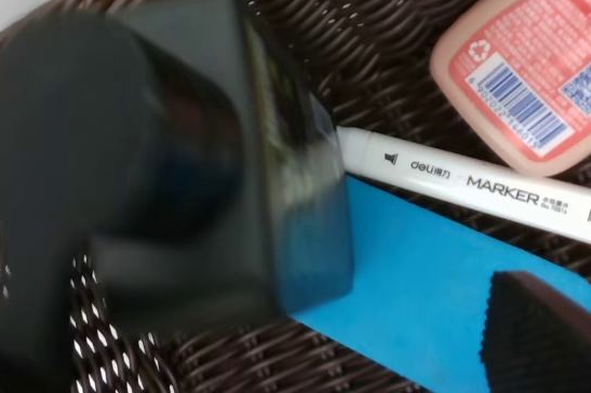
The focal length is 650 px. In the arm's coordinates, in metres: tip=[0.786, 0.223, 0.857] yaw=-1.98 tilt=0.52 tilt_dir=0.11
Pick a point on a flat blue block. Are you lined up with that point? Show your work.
Flat blue block: at (425, 289)
Spot straight below the gripper: (275, 298)
Error right in the picture ~ 0.025 m
Error up in the picture ~ -0.013 m
Picture right, in the arm's axes = (cos(yaw), sin(yaw)) = (cos(-1.98), sin(-1.98)) = (-0.398, -0.917)
Picture up, in the arm's axes = (-sin(yaw), cos(yaw)) = (0.917, -0.398)
Move = error right * picture right + error up * picture up = 0.025 * (-0.398, -0.917) + (-0.013) * (0.917, -0.398) = (-0.022, -0.018) m
New position = tip + move = (0.786, 0.223) + (-0.022, -0.018) = (0.764, 0.205) m
Length of the move = sqrt((-0.022)**2 + (-0.018)**2) = 0.028 m
Lined up (within 0.02 m)? 0.028 >= 0.02, so no
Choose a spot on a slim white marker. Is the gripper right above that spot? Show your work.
Slim white marker: at (468, 186)
Spot straight below the gripper: (275, 298)
Error right in the picture ~ 0.039 m
Error up in the picture ~ 0.019 m
Picture right, in the arm's axes = (cos(yaw), sin(yaw)) = (cos(-1.98), sin(-1.98)) = (-0.398, -0.917)
Picture up, in the arm's axes = (-sin(yaw), cos(yaw)) = (0.917, -0.398)
Move = error right * picture right + error up * picture up = 0.039 * (-0.398, -0.917) + 0.019 * (0.917, -0.398) = (0.002, -0.043) m
New position = tip + move = (0.786, 0.223) + (0.002, -0.043) = (0.788, 0.180) m
Length of the move = sqrt(0.002**2 + (-0.043)**2) = 0.043 m
Lined up (within 0.02 m)? 0.043 >= 0.02, so no
